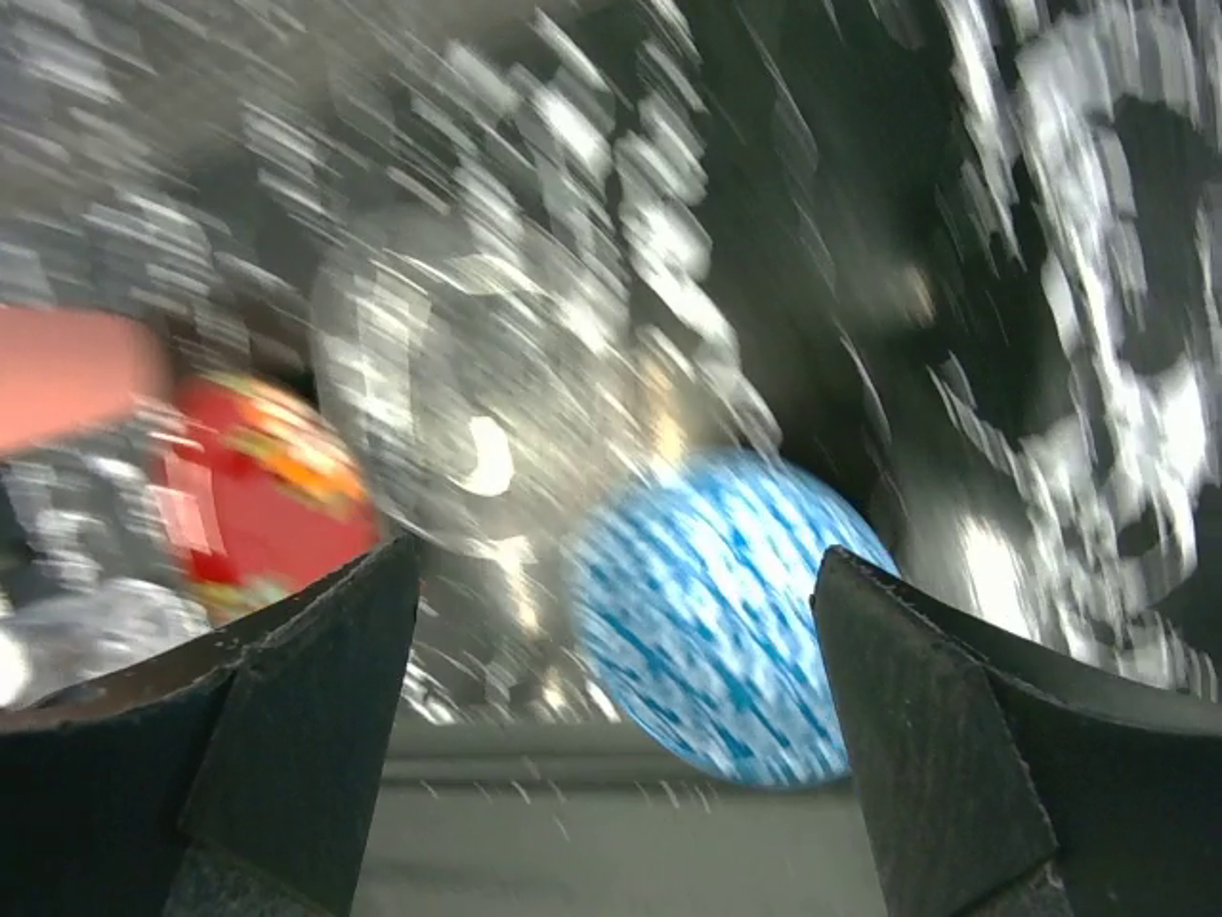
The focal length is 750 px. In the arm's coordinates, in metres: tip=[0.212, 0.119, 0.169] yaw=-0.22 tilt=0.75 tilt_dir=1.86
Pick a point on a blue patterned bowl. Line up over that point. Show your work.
Blue patterned bowl: pixel (694, 572)
Going straight down, the gripper lands at: (788, 426)
Gap right in the picture ~ -0.014 m
Gap up in the picture ~ -0.038 m
Picture right, in the arm's axes = (cos(yaw), sin(yaw)) = (cos(-0.22), sin(-0.22)) = (0.976, -0.218)
Picture up, in the arm's axes = (-sin(yaw), cos(yaw)) = (0.218, 0.976)
Move = gap right * picture right + gap up * picture up = -0.014 * (0.976, -0.218) + (-0.038) * (0.218, 0.976) = (-0.022, -0.034) m
New position = tip + move = (0.212, 0.119) + (-0.022, -0.034) = (0.190, 0.085) m
Length of the move = sqrt((-0.022)**2 + (-0.034)**2) = 0.040 m
Lined up before the move (within 0.02 m)? 0.040 >= 0.02, so no
